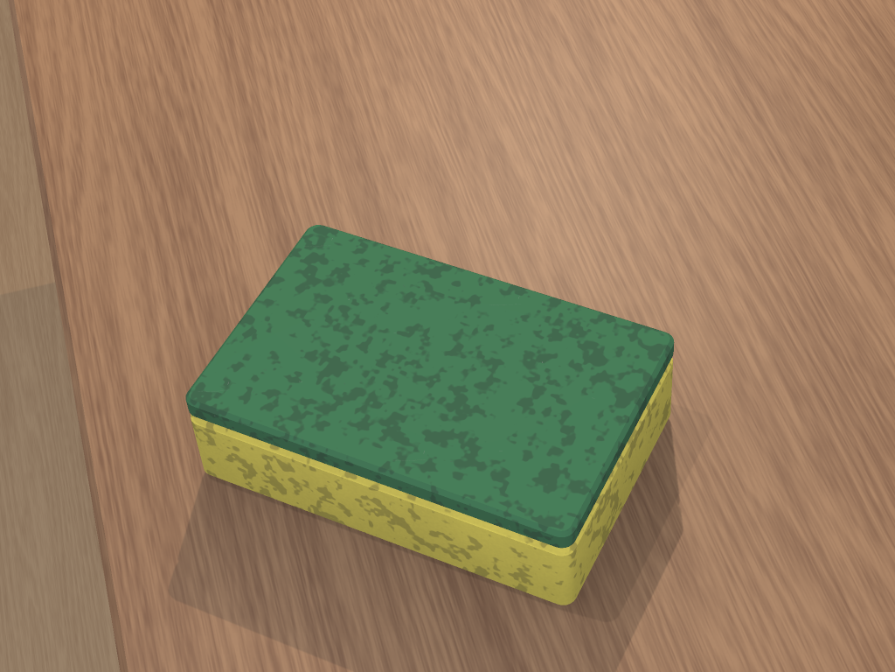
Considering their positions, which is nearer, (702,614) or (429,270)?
(702,614)

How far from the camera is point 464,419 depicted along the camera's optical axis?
0.42 meters

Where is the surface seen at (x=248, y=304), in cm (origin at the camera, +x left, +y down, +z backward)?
(5.3, -0.8, -48.9)

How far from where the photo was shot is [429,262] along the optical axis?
0.45 m

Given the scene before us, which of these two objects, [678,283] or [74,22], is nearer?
[678,283]

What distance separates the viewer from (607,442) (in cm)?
41.3

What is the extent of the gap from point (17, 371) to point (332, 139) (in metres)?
0.98

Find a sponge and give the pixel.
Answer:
(436,409)

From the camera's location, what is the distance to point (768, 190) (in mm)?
506

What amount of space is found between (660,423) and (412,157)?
123mm

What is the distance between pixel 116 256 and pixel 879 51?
0.23 metres

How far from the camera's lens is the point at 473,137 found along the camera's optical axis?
0.53m

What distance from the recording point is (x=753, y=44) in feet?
1.79

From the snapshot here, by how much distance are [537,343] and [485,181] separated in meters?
0.09

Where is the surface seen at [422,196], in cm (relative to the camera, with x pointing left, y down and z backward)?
(0.7, -3.9, -51.2)

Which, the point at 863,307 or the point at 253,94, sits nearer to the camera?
the point at 863,307

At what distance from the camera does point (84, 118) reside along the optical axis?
543 mm

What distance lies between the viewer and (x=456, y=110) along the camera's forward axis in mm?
535
